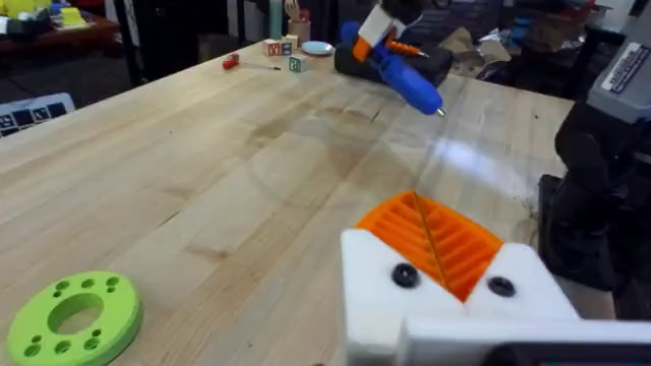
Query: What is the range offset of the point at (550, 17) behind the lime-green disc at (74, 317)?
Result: 1361 mm.
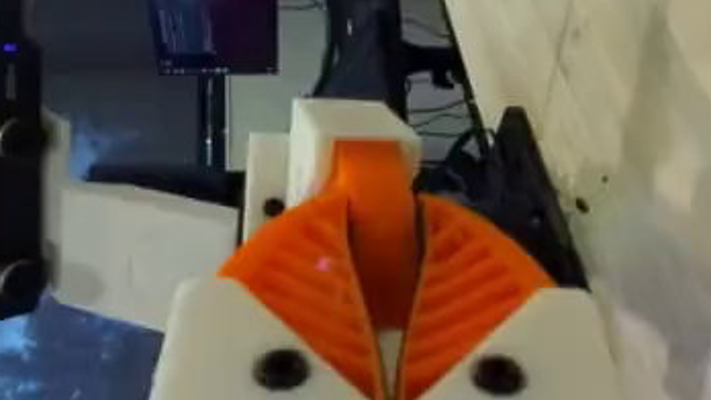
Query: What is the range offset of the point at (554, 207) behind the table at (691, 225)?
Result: 133 mm.
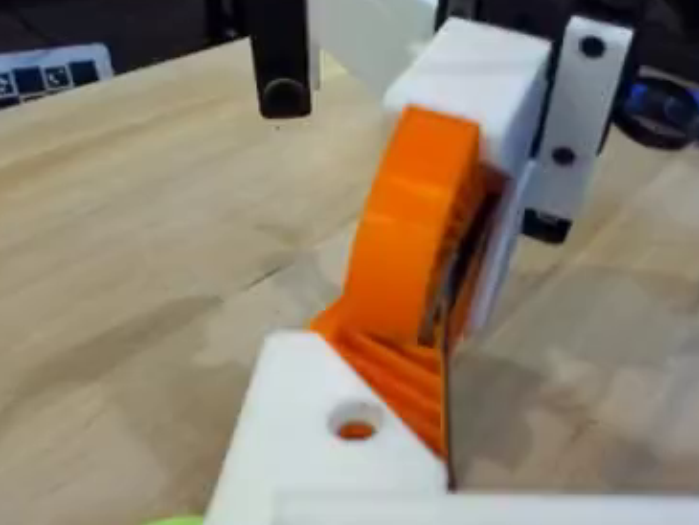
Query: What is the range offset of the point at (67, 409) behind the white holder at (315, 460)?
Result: 259 mm.
